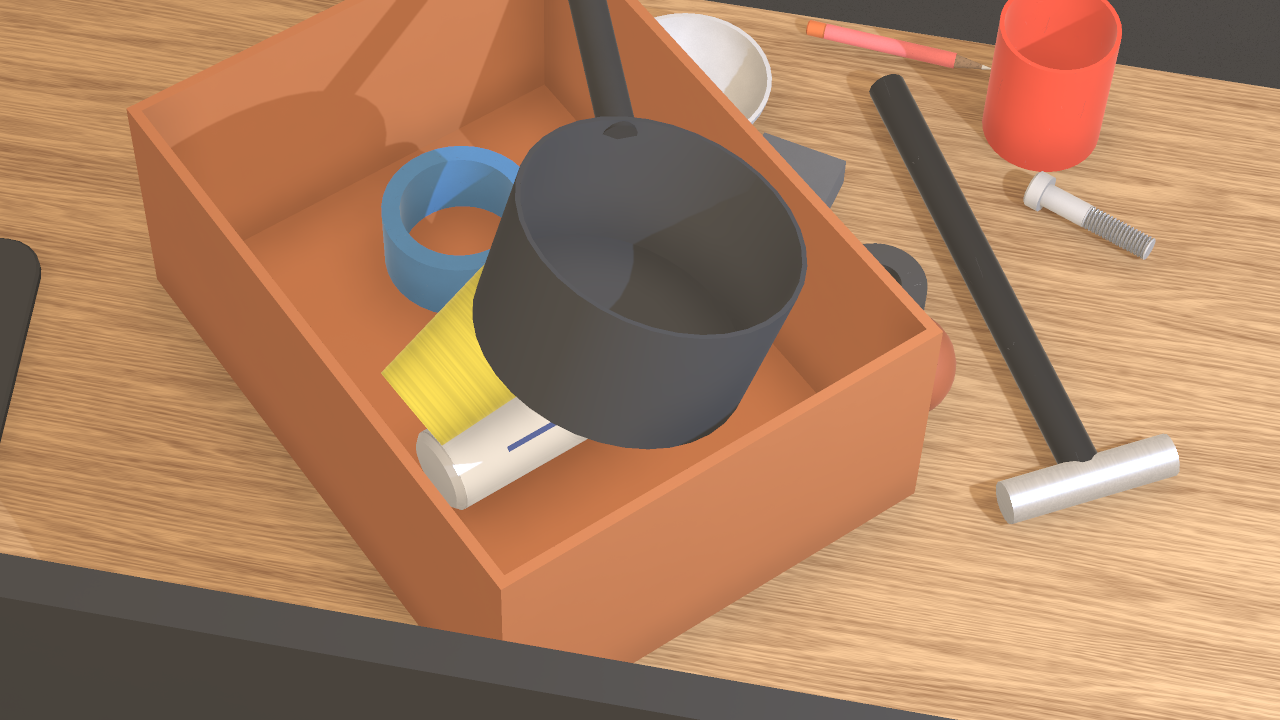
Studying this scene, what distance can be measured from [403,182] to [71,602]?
2.402 feet

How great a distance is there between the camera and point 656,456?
188.2cm

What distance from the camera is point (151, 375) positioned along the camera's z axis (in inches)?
75.28

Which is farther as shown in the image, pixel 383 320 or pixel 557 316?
pixel 383 320

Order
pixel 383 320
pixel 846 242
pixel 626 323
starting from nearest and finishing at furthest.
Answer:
pixel 626 323
pixel 846 242
pixel 383 320

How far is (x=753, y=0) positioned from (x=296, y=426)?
896 millimetres

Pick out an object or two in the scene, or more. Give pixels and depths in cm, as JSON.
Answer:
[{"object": "hammer", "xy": [1016, 339], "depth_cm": 191.2}, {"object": "pot", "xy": [641, 259], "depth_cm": 180.6}]

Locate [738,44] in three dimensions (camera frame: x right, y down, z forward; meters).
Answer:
(0.066, -0.210, 2.047)

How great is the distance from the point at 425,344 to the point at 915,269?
344 mm

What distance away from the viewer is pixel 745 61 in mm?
2046

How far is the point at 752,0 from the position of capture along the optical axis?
2.604m

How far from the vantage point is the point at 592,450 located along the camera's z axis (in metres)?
1.884

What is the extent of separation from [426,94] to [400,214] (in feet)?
0.295

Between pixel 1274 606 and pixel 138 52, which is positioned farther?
pixel 138 52

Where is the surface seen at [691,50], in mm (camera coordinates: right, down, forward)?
(35, -208, 2059)

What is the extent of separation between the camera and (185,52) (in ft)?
6.769

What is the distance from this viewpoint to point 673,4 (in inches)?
82.57

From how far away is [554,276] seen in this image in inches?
64.56
